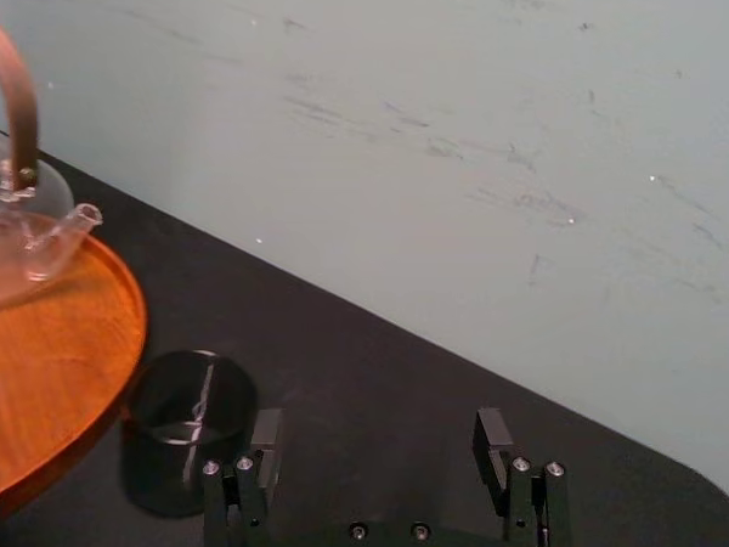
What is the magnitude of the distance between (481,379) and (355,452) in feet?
0.546

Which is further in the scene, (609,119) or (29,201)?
(609,119)

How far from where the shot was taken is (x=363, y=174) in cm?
44.1

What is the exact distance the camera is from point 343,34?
1.311 ft

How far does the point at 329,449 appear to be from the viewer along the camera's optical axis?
0.314m

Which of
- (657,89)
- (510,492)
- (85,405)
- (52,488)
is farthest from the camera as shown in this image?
(657,89)

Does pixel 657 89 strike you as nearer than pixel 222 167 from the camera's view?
Yes

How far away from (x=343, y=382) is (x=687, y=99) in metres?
0.322

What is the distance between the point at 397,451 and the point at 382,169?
0.791 feet

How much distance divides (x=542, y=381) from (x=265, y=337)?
262mm

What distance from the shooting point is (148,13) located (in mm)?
459

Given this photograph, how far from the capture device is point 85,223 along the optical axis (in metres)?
0.305

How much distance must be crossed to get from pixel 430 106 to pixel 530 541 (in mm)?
340

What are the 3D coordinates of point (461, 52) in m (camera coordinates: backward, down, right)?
(-0.373, -0.171, 0.075)

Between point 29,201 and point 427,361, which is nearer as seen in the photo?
point 29,201

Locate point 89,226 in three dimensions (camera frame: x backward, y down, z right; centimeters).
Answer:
(-30.8, -3.0, -17.8)

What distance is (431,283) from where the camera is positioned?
1.499 ft

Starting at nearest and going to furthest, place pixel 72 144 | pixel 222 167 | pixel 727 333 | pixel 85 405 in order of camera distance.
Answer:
pixel 85 405
pixel 727 333
pixel 222 167
pixel 72 144

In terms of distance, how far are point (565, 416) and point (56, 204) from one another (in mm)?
444

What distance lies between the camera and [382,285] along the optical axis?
474 mm

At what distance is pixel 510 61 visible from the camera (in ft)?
1.192

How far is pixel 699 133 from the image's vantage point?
34.0 cm

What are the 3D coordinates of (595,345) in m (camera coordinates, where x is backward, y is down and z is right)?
(-0.424, 0.065, 0.206)
